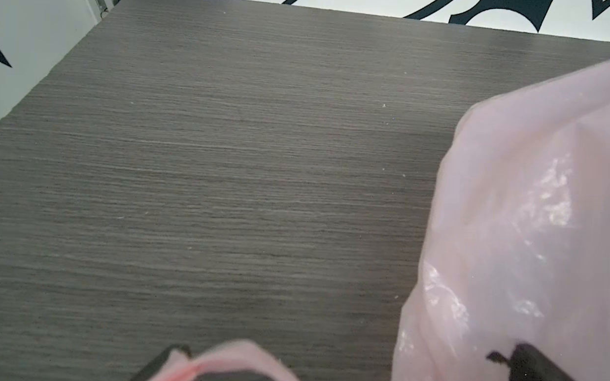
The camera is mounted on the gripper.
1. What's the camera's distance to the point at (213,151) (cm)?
The depth is 23.6 cm.
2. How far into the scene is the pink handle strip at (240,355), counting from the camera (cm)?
Depth: 15.5 cm.
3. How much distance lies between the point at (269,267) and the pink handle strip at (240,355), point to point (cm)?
I'd say 4.3 cm.
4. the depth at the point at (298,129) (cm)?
It's about 25.3 cm away.
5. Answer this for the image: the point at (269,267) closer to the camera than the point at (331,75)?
Yes.
